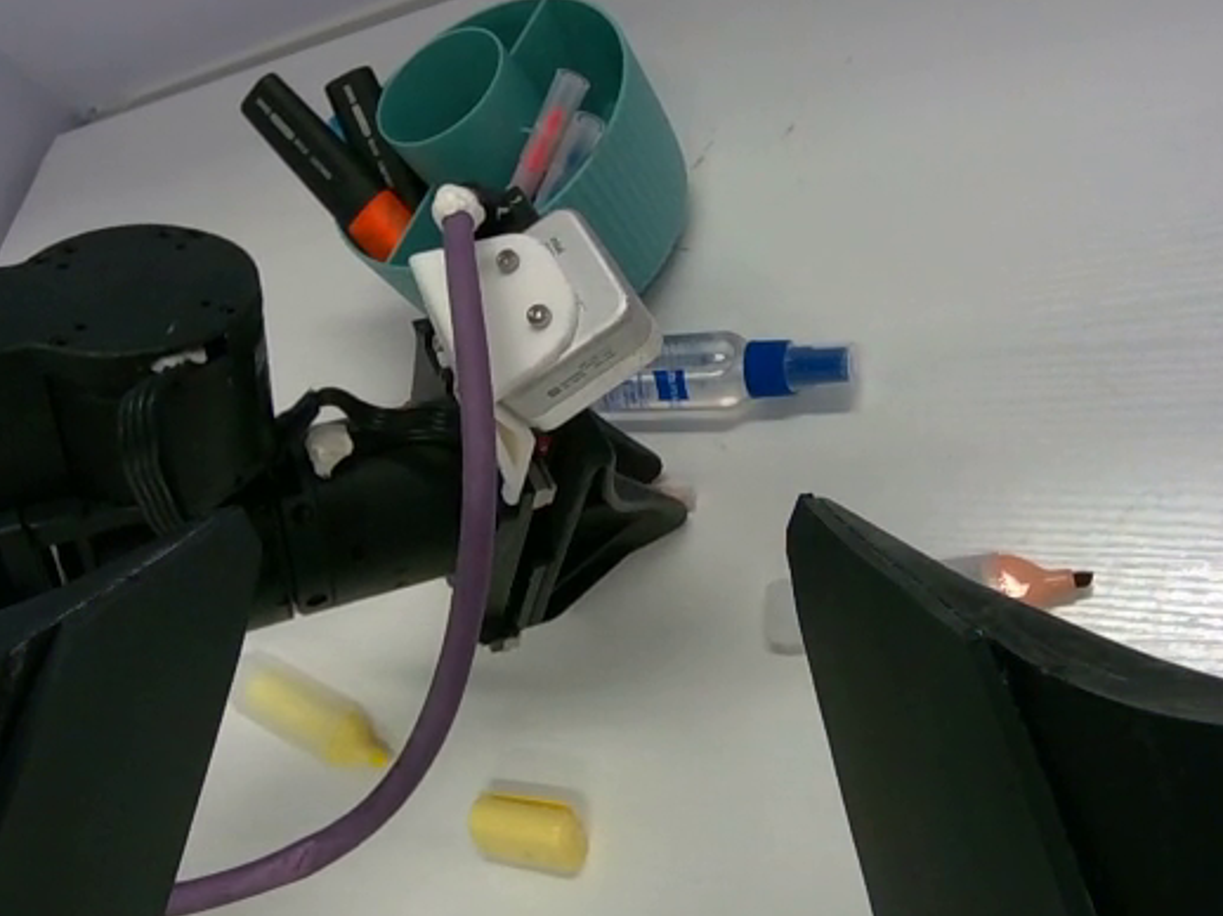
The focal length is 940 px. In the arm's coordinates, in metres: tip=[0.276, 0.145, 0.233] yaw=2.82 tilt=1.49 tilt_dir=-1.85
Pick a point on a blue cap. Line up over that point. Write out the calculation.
Blue cap: at (775, 364)
Where the gripper would land: (857, 784)
Offset right in the picture ≈ 0.005 m (measured parallel to the ground, though from here the point appears left of the landing spot)
Offset up in the picture ≈ 0.147 m
Picture right, in the arm's axes = (cos(yaw), sin(yaw)) = (cos(2.82), sin(2.82)) = (-0.949, 0.316)
Picture up, in the arm's axes = (-sin(yaw), cos(yaw)) = (-0.316, -0.949)
Move = offset right × picture right + offset up × picture up = 0.005 × (-0.949, 0.316) + 0.147 × (-0.316, -0.949) = (-0.051, -0.138) m
Target = tip + move = (0.276, 0.145) + (-0.051, -0.138) = (0.225, 0.007) m
Length of the move = √((-0.051)² + (-0.138)²) = 0.147 m
Already lined up (within 0.02 m)? 0.147 ≥ 0.02, so no
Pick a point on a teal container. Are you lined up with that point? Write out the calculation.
Teal container: at (492, 67)
Where the gripper would land: (857, 784)
Offset right in the picture ≈ -0.070 m
Offset up in the picture ≈ 0.273 m
Picture right, in the arm's axes = (cos(yaw), sin(yaw)) = (cos(2.82), sin(2.82)) = (-0.949, 0.316)
Picture up, in the arm's axes = (-sin(yaw), cos(yaw)) = (-0.316, -0.949)
Move = offset right × picture right + offset up × picture up = -0.070 × (-0.949, 0.316) + 0.273 × (-0.316, -0.949) = (-0.020, -0.281) m
Target = tip + move = (0.276, 0.145) + (-0.020, -0.281) = (0.256, -0.136) m
Length of the move = √((-0.020)² + (-0.281)²) = 0.282 m
Lined up (within 0.02 m)? 0.282 ≥ 0.02, so no
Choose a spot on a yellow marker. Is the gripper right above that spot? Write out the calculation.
Yellow marker: at (303, 711)
Where the gripper would land: (857, 784)
Offset right in the picture ≈ -0.226 m
Offset up in the picture ≈ 0.052 m
Picture right, in the arm's axes = (cos(yaw), sin(yaw)) = (cos(2.82), sin(2.82)) = (-0.949, 0.316)
Picture up, in the arm's axes = (-sin(yaw), cos(yaw)) = (-0.316, -0.949)
Move = offset right × picture right + offset up × picture up = -0.226 × (-0.949, 0.316) + 0.052 × (-0.316, -0.949) = (0.198, -0.121) m
Target = tip + move = (0.276, 0.145) + (0.198, -0.121) = (0.474, 0.024) m
Length of the move = √(0.198² + (-0.121)²) = 0.232 m
Lined up (within 0.02 m)? 0.232 ≥ 0.02, so no
